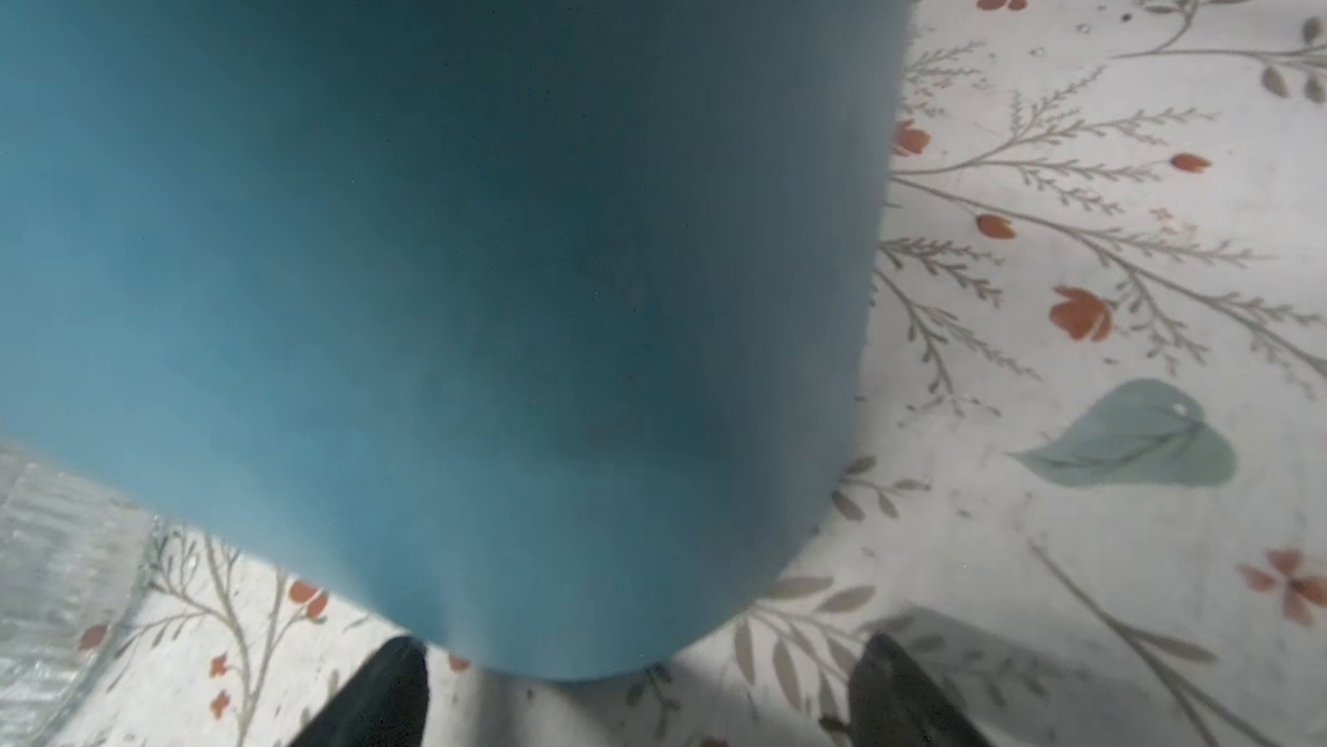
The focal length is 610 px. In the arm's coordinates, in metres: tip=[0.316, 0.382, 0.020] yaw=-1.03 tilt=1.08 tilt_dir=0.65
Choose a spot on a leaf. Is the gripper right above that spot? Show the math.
Leaf: at (1138, 440)
Spot straight below the gripper: (641, 675)
Error right in the image: about 0.090 m
Error up in the image: about 0.033 m
Image right, in the arm's axes = (cos(yaw), sin(yaw)) = (cos(-1.03), sin(-1.03)) = (0.515, -0.857)
Image up, in the arm's axes = (-sin(yaw), cos(yaw)) = (0.857, 0.515)
Move = error right * image right + error up * image up = 0.090 * (0.515, -0.857) + 0.033 * (0.857, 0.515) = (0.075, -0.060) m
Goal = tip + move = (0.316, 0.382) + (0.075, -0.060) = (0.391, 0.322) m
Length of the move = sqrt(0.075^2 + (-0.060)^2) = 0.096 m
Lined up (within 0.02 m)? 0.096 >= 0.02, so no
